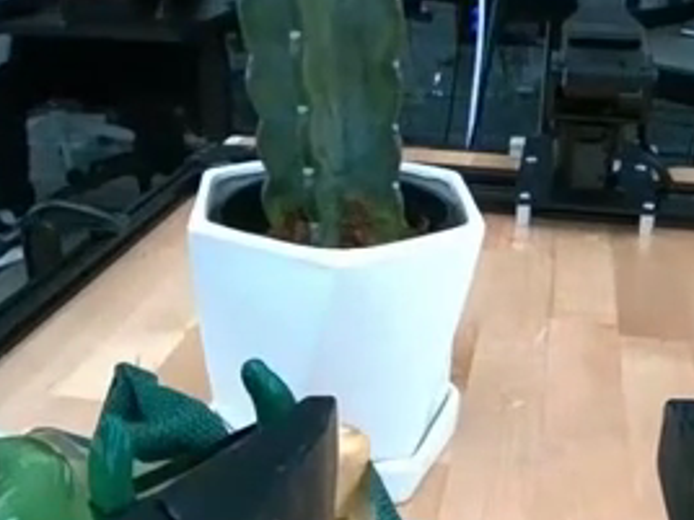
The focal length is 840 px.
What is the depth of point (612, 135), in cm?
72.1
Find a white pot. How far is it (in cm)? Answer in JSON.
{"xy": [345, 316], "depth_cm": 33.9}
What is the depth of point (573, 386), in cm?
50.6
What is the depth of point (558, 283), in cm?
63.4
